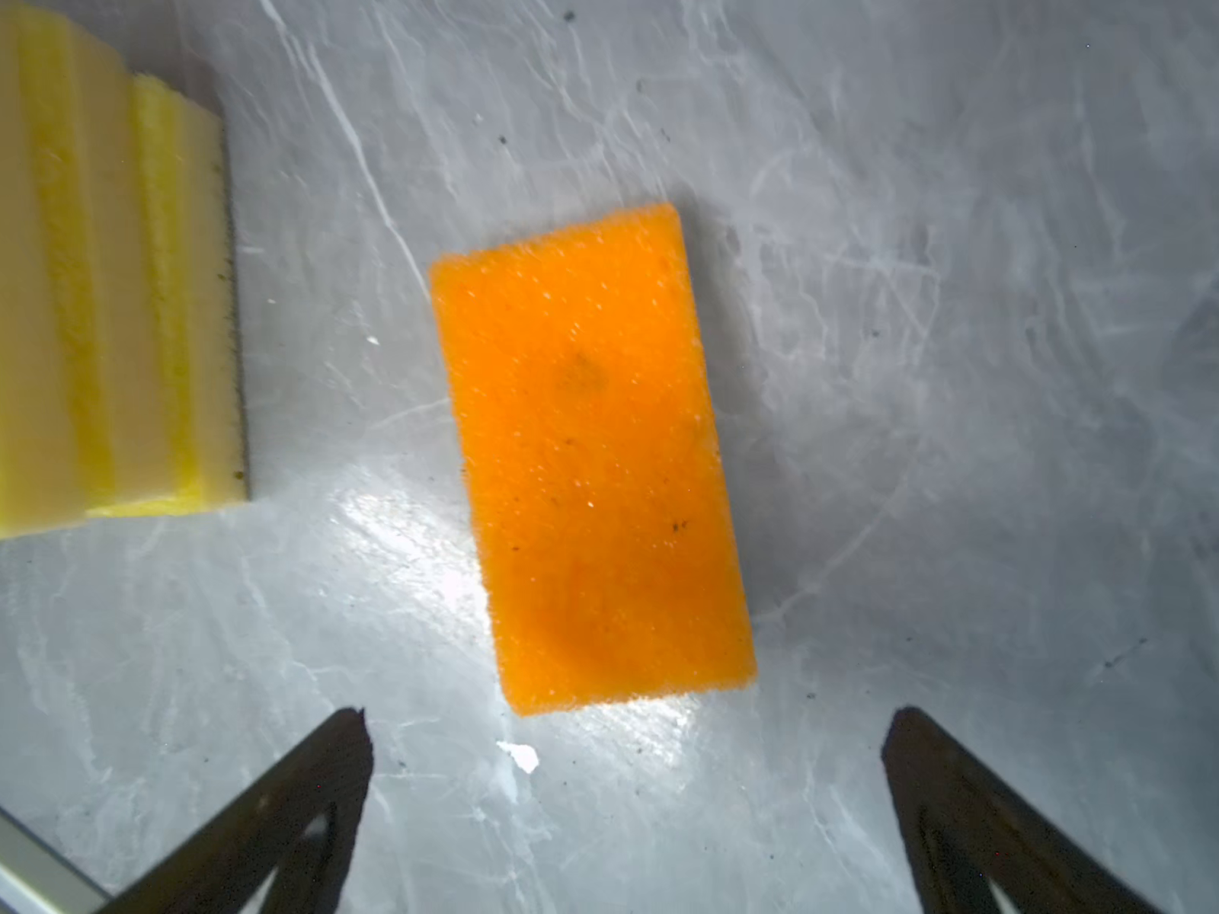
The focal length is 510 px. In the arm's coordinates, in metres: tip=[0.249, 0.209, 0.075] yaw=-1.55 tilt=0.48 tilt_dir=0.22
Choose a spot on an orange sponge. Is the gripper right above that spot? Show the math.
Orange sponge: at (567, 318)
Spot straight below the gripper: (654, 664)
Offset right in the image ≈ -0.023 m
Offset up in the image ≈ 0.083 m
Image right, in the arm's axes = (cos(yaw), sin(yaw)) = (cos(-1.55), sin(-1.55)) = (0.021, -1.000)
Image up, in the arm's axes = (-sin(yaw), cos(yaw)) = (1.000, 0.021)
Move = offset right · image right + offset up · image up = -0.023 · (0.021, -1.000) + 0.083 · (1.000, 0.021) = (0.083, 0.025) m
Goal = tip + move = (0.249, 0.209) + (0.083, 0.025) = (0.332, 0.234) m
Length of the move = √(0.083² + 0.025²) = 0.087 m
Lined up (within 0.02 m)? 0.087 ≥ 0.02, so no
